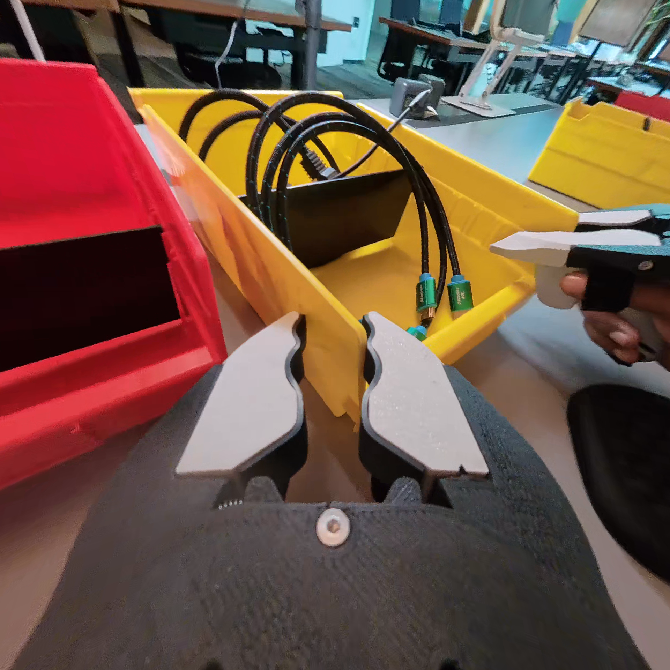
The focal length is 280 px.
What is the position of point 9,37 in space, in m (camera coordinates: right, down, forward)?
(-0.884, -0.808, 0.764)

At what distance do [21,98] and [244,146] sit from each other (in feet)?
0.559

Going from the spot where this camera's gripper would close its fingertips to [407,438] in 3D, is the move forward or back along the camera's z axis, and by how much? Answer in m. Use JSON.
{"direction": "back", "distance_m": 0.074}

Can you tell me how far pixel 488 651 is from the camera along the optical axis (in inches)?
1.48

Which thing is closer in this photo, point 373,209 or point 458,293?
point 458,293

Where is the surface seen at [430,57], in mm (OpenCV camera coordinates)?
(981, -2839, 2879)

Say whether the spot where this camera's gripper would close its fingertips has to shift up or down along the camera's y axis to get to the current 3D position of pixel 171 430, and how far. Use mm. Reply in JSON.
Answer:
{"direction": "down", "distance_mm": 33}

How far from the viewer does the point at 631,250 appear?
0.165 meters

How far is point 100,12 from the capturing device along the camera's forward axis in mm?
1795

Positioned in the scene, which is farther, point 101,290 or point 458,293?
point 458,293

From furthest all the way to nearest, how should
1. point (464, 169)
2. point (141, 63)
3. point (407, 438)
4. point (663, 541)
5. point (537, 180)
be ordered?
1. point (141, 63)
2. point (537, 180)
3. point (464, 169)
4. point (663, 541)
5. point (407, 438)

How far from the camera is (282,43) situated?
1.466 metres

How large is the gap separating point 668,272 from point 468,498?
0.656 ft

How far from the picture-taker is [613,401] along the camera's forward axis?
20.7 cm

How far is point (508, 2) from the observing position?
0.640 meters

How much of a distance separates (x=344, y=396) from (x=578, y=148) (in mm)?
572

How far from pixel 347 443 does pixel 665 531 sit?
181mm

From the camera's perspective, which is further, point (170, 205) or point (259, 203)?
point (259, 203)

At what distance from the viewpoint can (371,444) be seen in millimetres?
72

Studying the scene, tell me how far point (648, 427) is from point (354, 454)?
0.208 metres

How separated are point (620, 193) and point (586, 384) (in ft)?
1.339

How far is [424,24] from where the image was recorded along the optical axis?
2.589 meters

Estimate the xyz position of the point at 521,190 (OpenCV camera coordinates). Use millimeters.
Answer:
(142, -110, 214)

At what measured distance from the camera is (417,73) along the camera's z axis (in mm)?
2845

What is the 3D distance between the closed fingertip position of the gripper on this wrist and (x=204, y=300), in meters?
0.064

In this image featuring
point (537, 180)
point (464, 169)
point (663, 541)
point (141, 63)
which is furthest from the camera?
point (141, 63)

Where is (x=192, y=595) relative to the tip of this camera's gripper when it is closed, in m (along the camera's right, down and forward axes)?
(-0.021, 0.048, -0.102)
